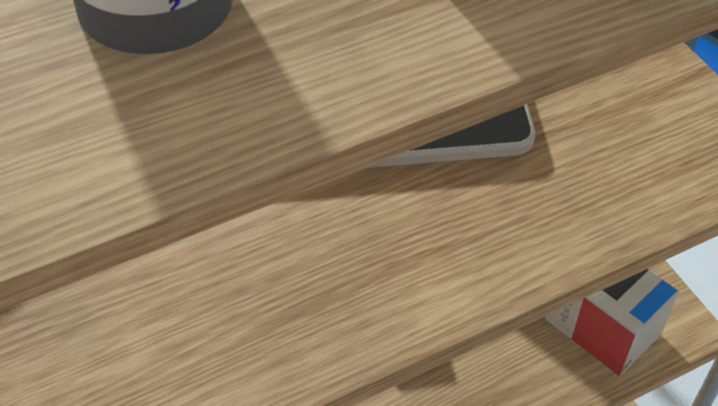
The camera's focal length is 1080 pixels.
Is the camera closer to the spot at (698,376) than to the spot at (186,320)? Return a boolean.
False
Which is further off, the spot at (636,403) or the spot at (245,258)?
The spot at (636,403)
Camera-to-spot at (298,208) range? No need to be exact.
0.45 metres
